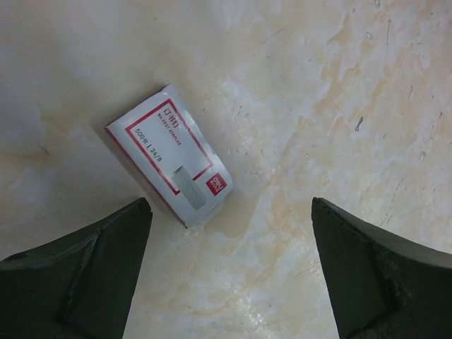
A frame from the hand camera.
how big is the small box lengthwise
In cm, please.
=> The object referred to as the small box is roughly 6.7 cm long.
Looking at the small box, how wide is it, in cm?
=> The physical width of the small box comes out to 3.6 cm.
how far away is the small box from the camera in this shot
In cm, please.
=> Seen from the camera, the small box lies at a depth of 13.8 cm.
